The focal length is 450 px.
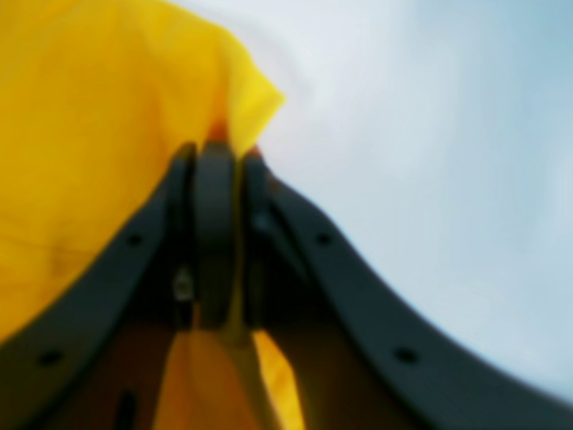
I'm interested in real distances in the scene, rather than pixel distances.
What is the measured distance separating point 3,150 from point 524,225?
0.153m

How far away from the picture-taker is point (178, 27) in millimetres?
124

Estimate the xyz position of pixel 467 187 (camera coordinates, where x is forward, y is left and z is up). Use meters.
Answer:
(0.133, -0.050, 0.008)

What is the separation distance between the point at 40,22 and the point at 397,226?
0.123m

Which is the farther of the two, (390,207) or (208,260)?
(390,207)

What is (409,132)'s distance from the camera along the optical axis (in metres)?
0.133

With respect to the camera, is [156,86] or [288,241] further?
[156,86]

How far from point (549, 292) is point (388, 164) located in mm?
55

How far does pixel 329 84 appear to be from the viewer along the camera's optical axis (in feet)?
0.438

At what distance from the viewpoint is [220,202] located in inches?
3.51

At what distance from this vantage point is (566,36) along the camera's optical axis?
0.420 ft

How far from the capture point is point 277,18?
0.436 feet

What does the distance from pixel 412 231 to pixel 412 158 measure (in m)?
0.021

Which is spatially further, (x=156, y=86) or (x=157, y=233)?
(x=156, y=86)

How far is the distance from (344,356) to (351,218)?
0.242ft

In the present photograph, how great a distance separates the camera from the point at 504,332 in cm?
13.3

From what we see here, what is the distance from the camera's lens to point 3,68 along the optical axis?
124 mm

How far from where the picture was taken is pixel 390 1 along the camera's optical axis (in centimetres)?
13.0

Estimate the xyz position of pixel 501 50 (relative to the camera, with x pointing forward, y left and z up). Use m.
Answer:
(0.129, -0.058, 0.045)

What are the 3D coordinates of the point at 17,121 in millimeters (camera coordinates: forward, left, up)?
(125, 82, 28)

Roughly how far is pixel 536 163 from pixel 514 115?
0.048 ft
